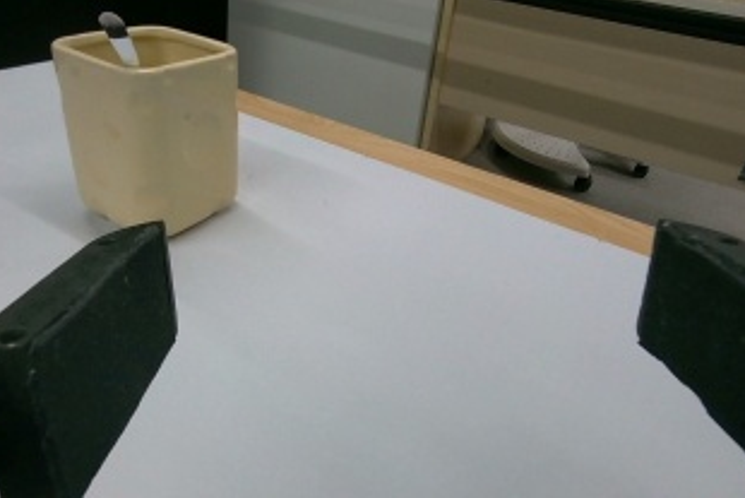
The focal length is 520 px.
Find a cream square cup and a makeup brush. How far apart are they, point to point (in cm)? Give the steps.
Cream square cup: at (147, 114), depth: about 27.2 cm
Makeup brush: at (109, 20), depth: about 24.1 cm
Difference across the image: about 3.8 cm
Depth difference = 27.2 - 24.1 = 3.1 cm
Distance = sqrt(difference across the image^2 + depth difference^2) = sqrt(3.8^2 + 3.1^2) = 4.9 cm
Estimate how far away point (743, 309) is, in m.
0.07
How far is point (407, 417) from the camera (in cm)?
22.9
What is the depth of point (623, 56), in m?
1.23
